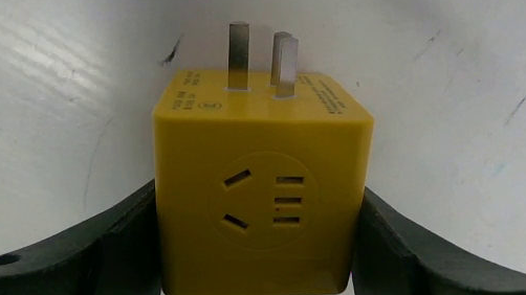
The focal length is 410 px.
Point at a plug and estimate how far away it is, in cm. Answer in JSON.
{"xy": [263, 153], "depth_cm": 10.8}
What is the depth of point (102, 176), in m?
0.165
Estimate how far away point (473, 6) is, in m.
0.172
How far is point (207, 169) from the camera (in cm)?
10.7
